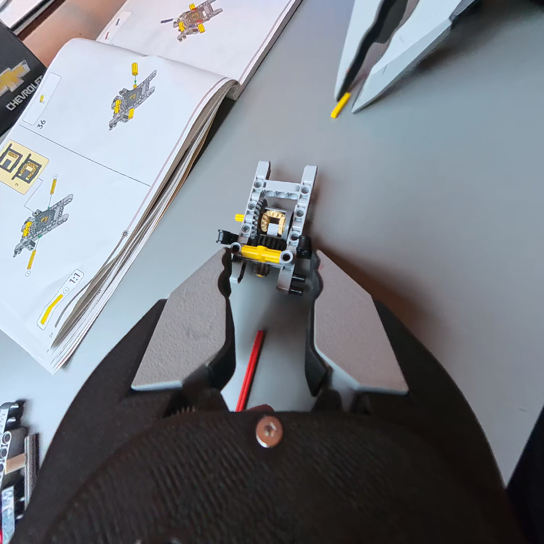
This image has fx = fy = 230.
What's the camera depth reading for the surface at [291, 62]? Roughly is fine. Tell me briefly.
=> The depth of the surface at [291, 62] is 20 cm.
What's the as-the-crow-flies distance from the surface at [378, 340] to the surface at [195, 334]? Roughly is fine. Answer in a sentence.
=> The surface at [195, 334] lies at a distance from the surface at [378, 340] of about 6 cm.
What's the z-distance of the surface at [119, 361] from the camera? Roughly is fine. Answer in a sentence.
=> The camera's distance to the surface at [119, 361] comes out to 7 cm.
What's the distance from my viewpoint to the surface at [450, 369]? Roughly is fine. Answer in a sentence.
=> The surface at [450, 369] appears at a camera distance of 13 cm.
